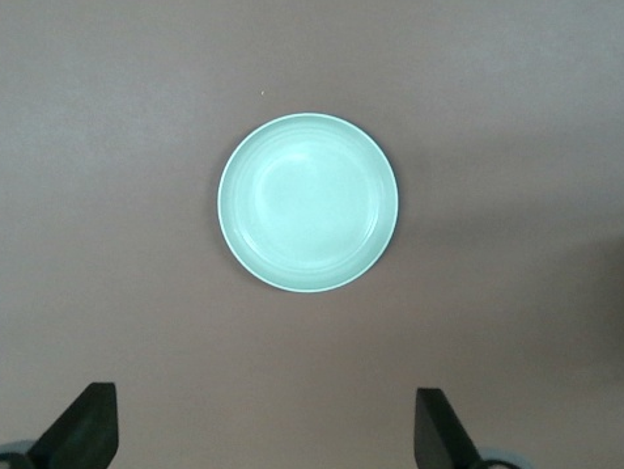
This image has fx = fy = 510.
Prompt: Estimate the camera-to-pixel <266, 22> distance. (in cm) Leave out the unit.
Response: 51

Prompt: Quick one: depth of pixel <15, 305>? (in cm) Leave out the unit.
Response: 56

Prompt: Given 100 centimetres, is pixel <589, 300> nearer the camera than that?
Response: yep

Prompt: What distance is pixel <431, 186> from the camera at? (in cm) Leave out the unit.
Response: 54

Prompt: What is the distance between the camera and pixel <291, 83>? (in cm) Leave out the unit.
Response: 53

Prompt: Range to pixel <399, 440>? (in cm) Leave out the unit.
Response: 60

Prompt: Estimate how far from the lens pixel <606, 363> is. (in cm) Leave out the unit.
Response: 58

